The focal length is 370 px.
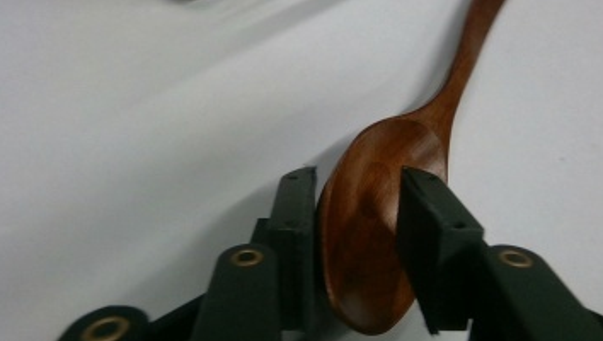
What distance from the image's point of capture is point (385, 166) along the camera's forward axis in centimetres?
9.9

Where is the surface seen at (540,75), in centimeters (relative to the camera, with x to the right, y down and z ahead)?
(10.1, -4.0, 14.9)

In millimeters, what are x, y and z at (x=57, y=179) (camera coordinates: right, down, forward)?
(-71, 3, 112)

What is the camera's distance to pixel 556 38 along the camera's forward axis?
0.525ft

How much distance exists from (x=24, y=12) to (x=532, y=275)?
0.568 ft

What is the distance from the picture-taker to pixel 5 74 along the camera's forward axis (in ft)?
0.410

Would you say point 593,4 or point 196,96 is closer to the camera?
point 196,96

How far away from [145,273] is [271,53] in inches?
3.41

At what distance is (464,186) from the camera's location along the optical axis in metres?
0.122

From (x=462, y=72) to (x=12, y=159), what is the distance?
156 mm

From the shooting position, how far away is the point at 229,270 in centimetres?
6.4

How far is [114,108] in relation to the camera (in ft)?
0.405

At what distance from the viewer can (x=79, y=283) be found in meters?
0.100

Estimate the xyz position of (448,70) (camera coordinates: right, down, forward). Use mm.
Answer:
(59, -40, 145)

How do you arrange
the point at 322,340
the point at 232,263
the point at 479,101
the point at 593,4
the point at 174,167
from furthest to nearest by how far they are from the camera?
1. the point at 593,4
2. the point at 479,101
3. the point at 174,167
4. the point at 322,340
5. the point at 232,263

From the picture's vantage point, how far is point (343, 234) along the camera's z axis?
8.9cm

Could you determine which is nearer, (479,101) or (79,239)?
(79,239)

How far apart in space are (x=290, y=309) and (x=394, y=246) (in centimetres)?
3.3

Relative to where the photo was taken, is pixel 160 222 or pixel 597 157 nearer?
pixel 160 222

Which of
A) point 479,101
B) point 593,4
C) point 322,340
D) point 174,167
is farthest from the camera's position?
point 593,4

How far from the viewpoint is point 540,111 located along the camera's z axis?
0.461 ft

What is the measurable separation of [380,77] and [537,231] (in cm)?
7.7

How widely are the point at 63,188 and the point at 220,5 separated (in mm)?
87
